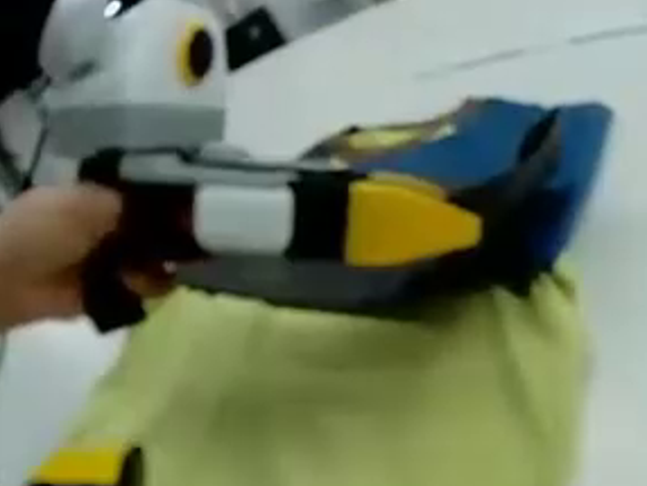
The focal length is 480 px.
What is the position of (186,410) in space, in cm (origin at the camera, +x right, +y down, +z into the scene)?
(-8.4, 9.8, 26.3)

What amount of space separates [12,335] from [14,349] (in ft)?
0.262

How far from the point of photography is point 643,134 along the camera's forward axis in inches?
8.93

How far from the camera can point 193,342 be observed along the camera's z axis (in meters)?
0.311

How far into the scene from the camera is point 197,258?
0.592 ft

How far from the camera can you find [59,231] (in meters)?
0.171

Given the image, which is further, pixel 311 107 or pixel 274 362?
pixel 311 107

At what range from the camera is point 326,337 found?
0.241 m

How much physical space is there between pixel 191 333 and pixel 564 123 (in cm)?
28.4

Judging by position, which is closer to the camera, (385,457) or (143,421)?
(385,457)

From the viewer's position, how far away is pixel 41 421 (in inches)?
14.63

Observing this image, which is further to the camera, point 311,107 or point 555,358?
point 311,107

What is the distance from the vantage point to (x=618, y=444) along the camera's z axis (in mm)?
124

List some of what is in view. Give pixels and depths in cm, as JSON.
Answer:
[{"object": "garment", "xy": [408, 421], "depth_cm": 17.7}]

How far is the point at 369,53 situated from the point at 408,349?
0.609 metres

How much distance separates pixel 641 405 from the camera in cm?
12.8

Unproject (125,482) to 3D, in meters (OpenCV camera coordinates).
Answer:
(-0.047, 0.053, 0.091)

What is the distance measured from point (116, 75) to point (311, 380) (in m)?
0.163
